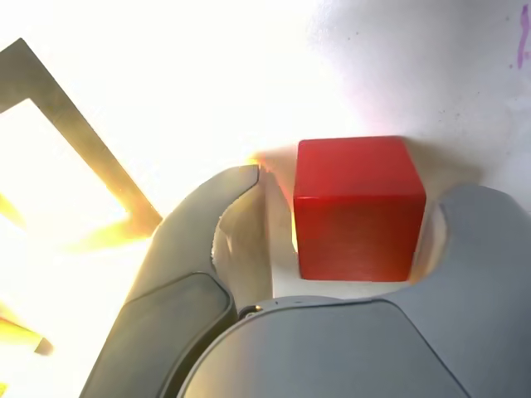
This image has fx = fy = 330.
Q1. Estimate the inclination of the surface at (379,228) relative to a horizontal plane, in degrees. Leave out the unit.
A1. 6

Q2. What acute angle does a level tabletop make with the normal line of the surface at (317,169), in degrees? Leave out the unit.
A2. 3

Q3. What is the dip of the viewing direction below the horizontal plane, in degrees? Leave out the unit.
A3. 53

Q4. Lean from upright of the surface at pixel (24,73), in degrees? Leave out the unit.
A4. 90

